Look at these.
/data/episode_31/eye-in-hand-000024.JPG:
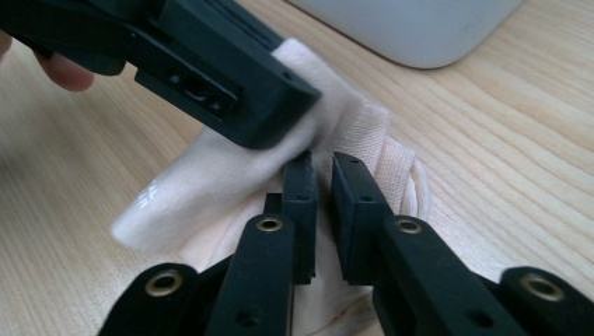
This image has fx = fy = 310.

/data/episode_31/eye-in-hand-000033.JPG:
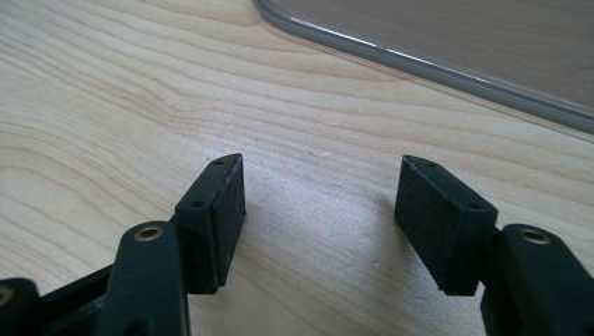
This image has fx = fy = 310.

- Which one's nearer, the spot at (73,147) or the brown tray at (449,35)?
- The spot at (73,147), I think.
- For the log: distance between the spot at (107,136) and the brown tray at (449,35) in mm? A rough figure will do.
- Straight line: 165 millimeters.
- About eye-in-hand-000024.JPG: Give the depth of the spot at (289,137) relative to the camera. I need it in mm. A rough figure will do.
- It's 92 millimeters away.
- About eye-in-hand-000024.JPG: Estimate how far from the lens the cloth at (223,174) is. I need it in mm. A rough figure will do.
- Somewhere near 82 millimeters.
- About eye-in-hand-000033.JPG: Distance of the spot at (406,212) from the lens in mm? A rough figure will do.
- Depth: 88 millimeters.
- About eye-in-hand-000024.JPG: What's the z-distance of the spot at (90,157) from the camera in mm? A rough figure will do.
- The spot at (90,157) sits about 142 millimeters away.
